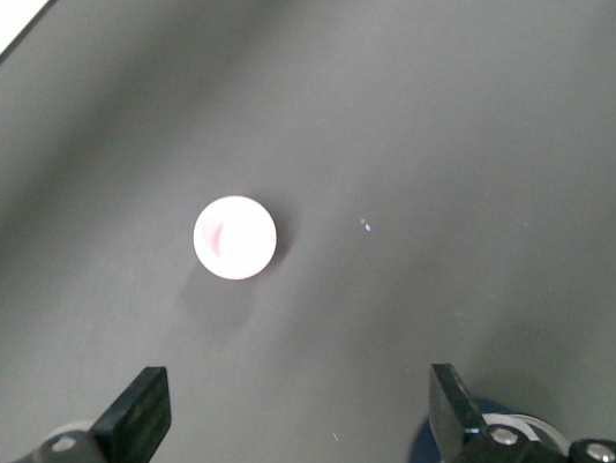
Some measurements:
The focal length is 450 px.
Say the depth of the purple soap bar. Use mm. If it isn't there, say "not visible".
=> not visible
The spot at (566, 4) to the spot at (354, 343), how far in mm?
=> roughly 551 mm
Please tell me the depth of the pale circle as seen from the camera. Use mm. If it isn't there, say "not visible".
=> Somewhere near 491 mm.
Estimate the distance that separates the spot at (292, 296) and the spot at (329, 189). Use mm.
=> Estimated: 131 mm.
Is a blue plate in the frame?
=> no
